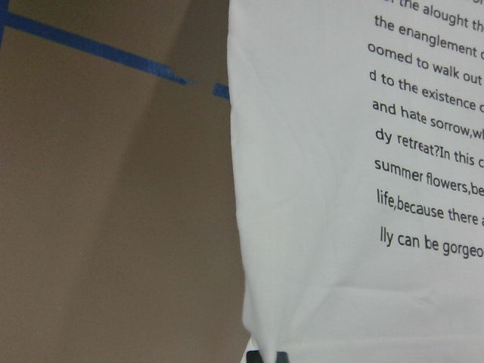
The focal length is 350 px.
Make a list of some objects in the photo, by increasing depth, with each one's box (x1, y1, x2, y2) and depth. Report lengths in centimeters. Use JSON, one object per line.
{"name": "blue tape", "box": [5, 12, 194, 85], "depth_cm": 24.6}
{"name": "blue tape", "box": [213, 83, 230, 100], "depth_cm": 28.4}

